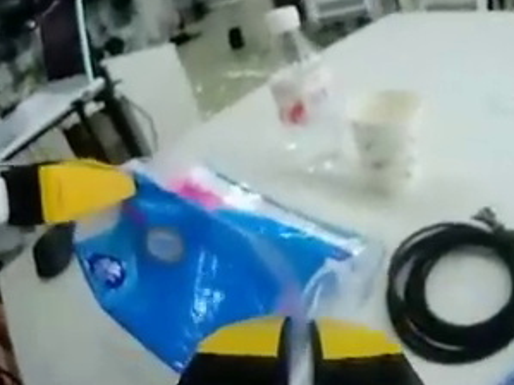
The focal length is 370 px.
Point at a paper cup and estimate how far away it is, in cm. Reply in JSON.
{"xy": [379, 140], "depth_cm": 29.9}
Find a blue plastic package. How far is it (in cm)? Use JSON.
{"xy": [183, 268], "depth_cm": 15.6}
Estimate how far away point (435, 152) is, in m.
0.372
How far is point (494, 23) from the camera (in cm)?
74.0
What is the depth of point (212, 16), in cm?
448.7
